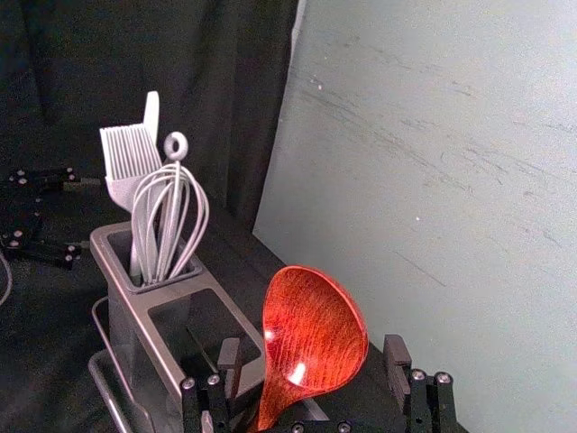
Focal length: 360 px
Query: Pixel column 29, row 290 further away than pixel column 197, row 41?
Result: No
Query: Please verify whether the lens is less than 40 cm from the spoon near column 311, row 335.
Result: Yes
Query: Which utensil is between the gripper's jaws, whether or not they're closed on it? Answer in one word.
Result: Ladle
Query: Tell me the distance from the viewpoint to pixel column 480, row 234. Roughly is fine.
Result: 62 cm
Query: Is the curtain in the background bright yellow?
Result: No, it's black.
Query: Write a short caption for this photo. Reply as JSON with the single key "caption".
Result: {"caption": "A reddish wooden ladle in front of a utensil holder with a whisk and a basting brush"}
